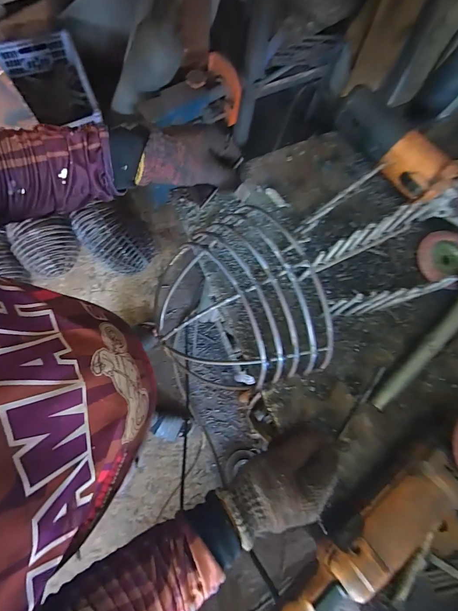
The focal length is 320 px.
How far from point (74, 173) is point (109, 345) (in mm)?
197

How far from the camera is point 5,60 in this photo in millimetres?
1232

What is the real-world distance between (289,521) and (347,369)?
0.20m

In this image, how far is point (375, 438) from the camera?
1.452 ft

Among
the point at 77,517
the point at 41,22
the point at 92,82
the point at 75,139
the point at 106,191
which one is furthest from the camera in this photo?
the point at 92,82

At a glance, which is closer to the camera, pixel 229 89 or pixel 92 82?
pixel 229 89

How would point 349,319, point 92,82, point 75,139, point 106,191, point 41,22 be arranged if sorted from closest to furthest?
point 75,139 → point 106,191 → point 349,319 → point 41,22 → point 92,82

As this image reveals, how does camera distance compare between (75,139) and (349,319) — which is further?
(349,319)

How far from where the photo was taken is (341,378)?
457 mm

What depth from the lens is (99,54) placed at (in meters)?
1.48

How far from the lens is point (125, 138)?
350 millimetres

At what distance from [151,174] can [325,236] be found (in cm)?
27.1

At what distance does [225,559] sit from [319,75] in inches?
61.76

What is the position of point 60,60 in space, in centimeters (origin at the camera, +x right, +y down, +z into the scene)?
(-73.5, -105.4, 130.9)

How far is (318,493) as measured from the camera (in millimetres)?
357

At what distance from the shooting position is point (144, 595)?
0.29 meters

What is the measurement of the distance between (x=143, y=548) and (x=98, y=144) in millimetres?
428

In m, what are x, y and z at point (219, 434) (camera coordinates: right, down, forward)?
(-0.048, 0.502, 1.256)

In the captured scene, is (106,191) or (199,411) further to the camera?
(199,411)

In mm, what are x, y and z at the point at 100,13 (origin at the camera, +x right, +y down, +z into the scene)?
(-567, -1266, 1333)

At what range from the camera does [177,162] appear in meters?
0.36

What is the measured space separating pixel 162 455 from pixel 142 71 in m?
1.38

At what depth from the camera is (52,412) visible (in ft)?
0.79
